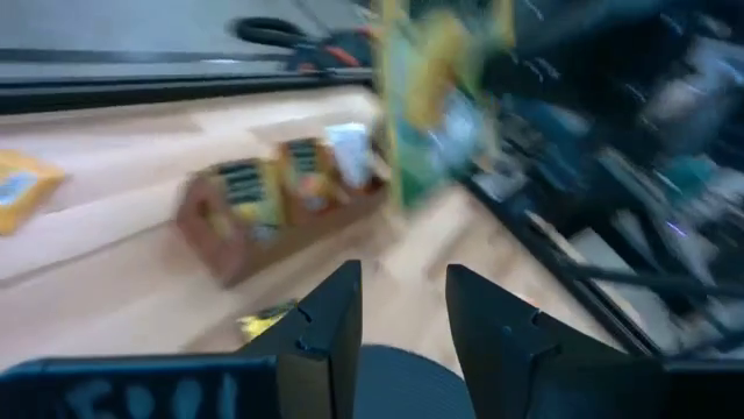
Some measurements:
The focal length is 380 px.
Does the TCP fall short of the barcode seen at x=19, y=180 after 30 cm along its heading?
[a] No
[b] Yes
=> [a]
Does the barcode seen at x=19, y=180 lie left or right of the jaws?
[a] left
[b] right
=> [a]
